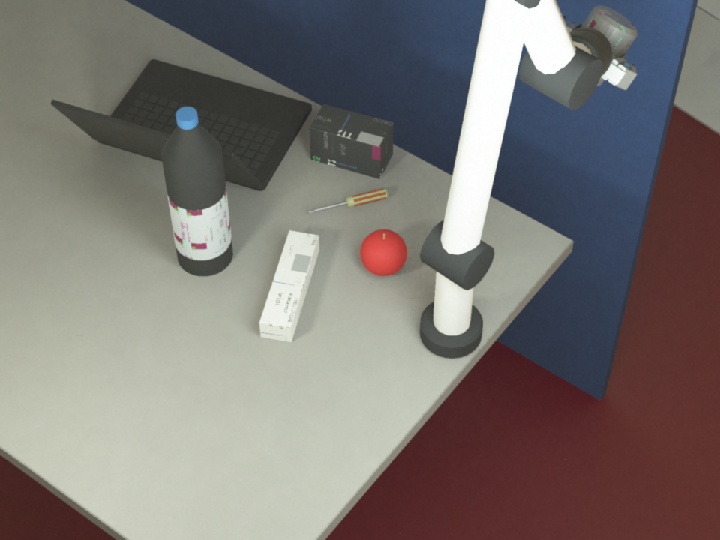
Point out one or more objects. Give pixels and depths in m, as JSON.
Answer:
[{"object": "screwdriver", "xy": [358, 199], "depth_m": 2.317}, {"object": "laptop", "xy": [220, 111], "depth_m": 2.450}]

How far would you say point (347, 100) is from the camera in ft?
9.403

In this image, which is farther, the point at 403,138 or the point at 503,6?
the point at 403,138

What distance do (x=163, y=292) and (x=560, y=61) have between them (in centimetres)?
77.0

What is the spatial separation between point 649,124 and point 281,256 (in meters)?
0.661

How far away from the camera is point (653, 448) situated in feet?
9.576

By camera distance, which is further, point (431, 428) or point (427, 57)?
point (431, 428)

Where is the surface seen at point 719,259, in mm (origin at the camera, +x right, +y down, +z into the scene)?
(809, -24, 3232)

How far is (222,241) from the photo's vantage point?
2197mm

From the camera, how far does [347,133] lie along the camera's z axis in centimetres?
232.8

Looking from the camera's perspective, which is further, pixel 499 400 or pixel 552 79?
pixel 499 400

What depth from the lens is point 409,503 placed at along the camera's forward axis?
9.316ft

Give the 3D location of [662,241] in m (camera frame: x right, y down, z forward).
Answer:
(0.688, -0.066, 3.265)

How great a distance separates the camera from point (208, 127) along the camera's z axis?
2.425 metres

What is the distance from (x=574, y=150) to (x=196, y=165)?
30.90 inches

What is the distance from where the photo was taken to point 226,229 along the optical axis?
2194mm

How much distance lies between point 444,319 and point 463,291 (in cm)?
7.3

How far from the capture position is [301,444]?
2.046m
